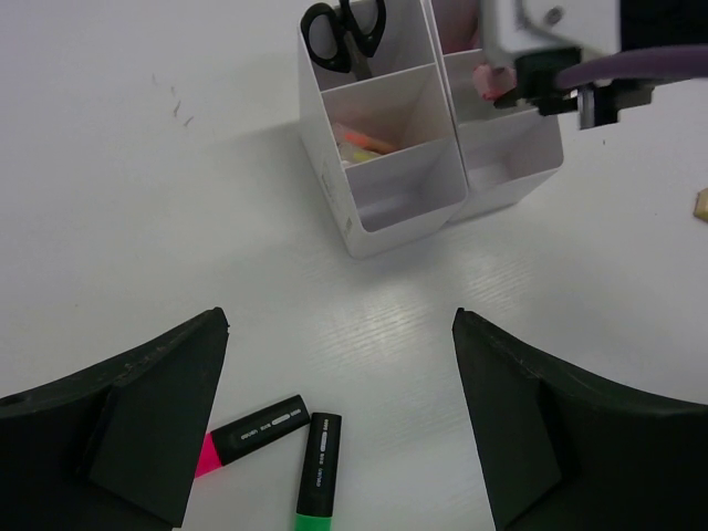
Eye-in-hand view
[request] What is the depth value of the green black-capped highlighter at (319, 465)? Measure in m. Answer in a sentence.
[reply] The range from the camera to the green black-capped highlighter at (319, 465) is 0.328 m.
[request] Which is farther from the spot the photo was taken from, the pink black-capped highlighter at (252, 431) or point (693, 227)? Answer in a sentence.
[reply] When the pink black-capped highlighter at (252, 431) and point (693, 227) are compared by camera distance, the farther is point (693, 227).
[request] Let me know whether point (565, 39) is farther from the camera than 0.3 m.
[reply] no
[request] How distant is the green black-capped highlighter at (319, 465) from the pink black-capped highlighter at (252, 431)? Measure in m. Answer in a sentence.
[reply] Taking depth into account, the pink black-capped highlighter at (252, 431) and the green black-capped highlighter at (319, 465) are 0.057 m apart.
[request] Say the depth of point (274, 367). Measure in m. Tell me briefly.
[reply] The image puts point (274, 367) at a depth of 0.356 m.
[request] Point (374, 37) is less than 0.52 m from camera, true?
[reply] yes
